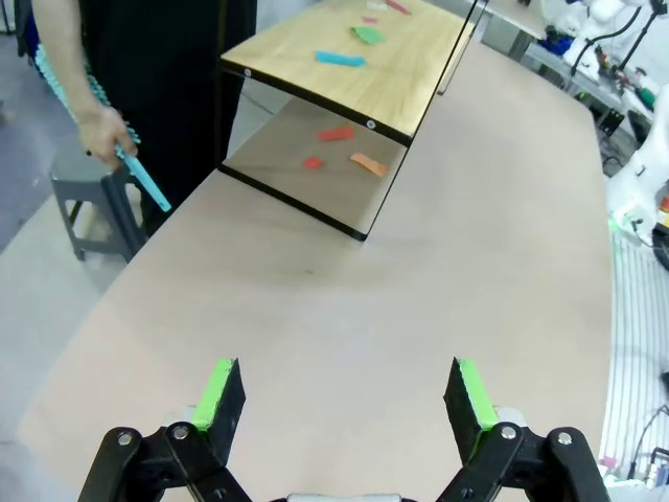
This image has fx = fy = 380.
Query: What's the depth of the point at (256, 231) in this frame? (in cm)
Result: The camera is 41.5 centimeters from the point at (256, 231).
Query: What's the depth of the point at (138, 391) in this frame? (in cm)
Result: The camera is 29.8 centimeters from the point at (138, 391).
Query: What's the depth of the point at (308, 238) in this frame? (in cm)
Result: The camera is 42.5 centimeters from the point at (308, 238).
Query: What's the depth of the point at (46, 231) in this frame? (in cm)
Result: The camera is 124.4 centimeters from the point at (46, 231).
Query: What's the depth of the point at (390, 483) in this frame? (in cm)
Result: The camera is 30.5 centimeters from the point at (390, 483).
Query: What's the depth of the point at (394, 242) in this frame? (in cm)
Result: The camera is 44.9 centimeters from the point at (394, 242).
